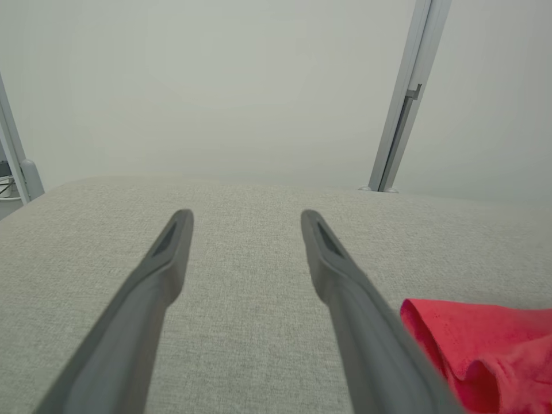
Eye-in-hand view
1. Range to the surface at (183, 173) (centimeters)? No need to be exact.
79
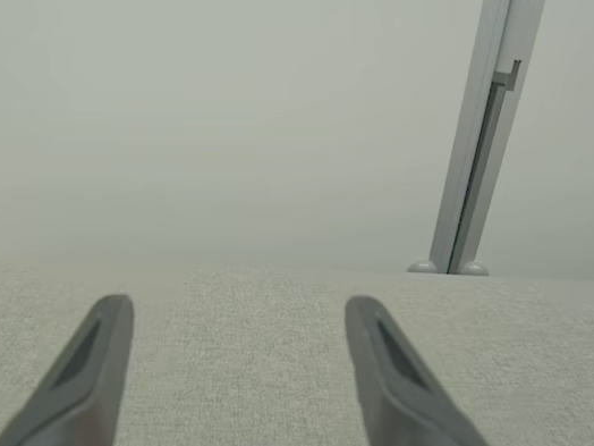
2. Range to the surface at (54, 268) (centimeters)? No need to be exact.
44
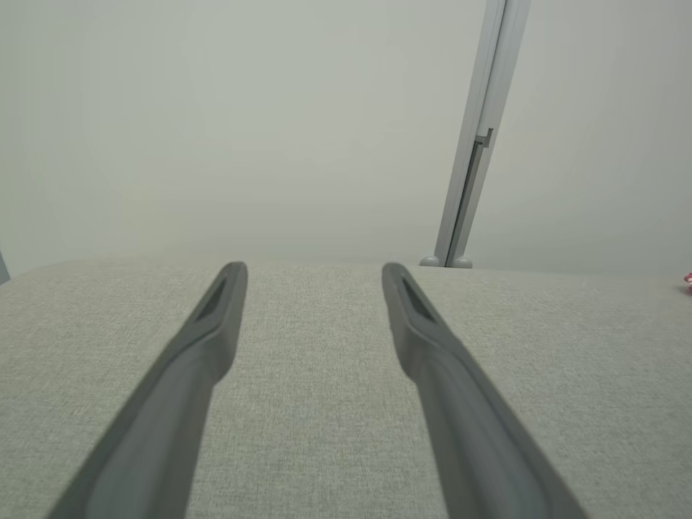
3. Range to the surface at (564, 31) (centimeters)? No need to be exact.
59
